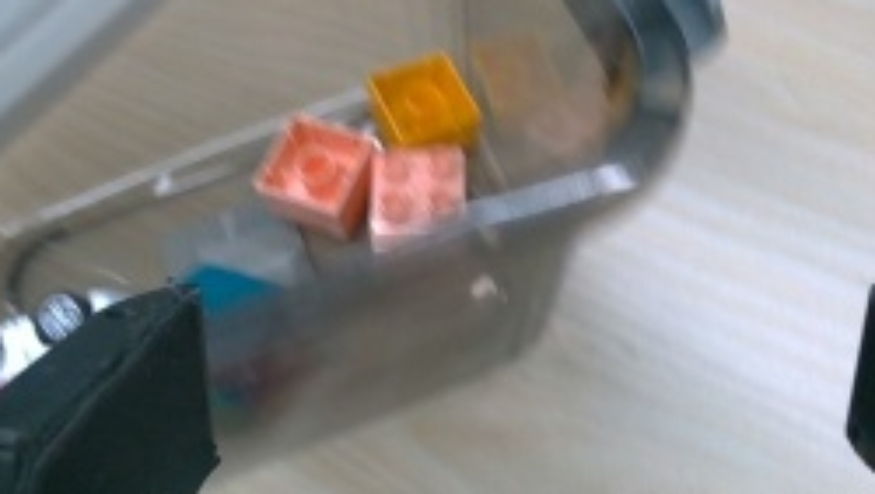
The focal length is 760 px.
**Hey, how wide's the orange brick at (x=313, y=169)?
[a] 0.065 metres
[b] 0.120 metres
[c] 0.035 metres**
[c]

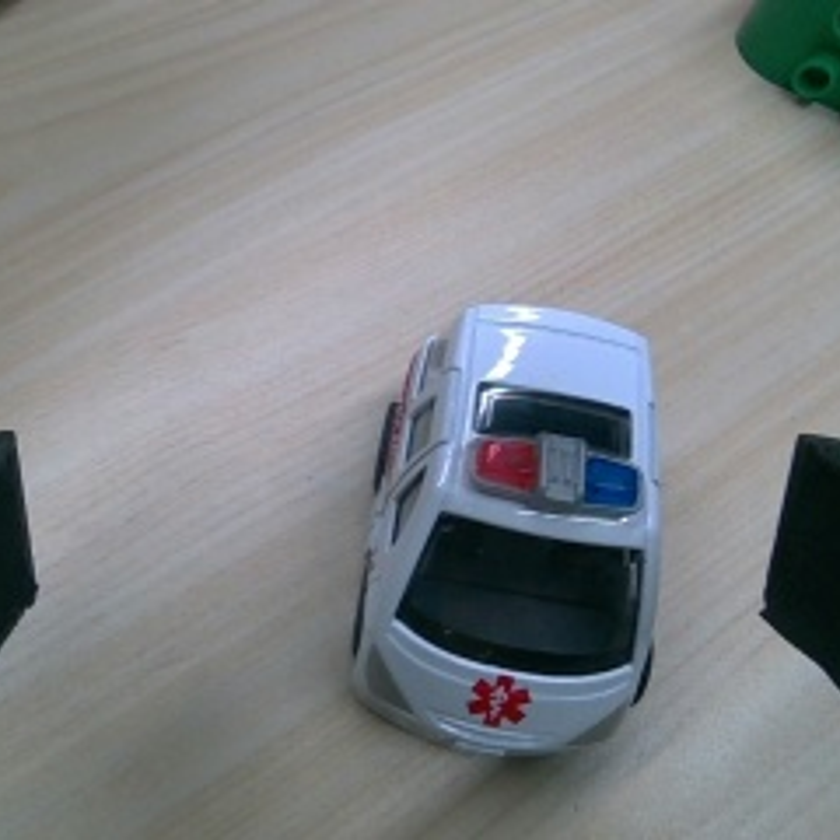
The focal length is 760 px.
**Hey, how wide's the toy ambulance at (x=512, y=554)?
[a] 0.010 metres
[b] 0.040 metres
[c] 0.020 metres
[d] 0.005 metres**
[b]

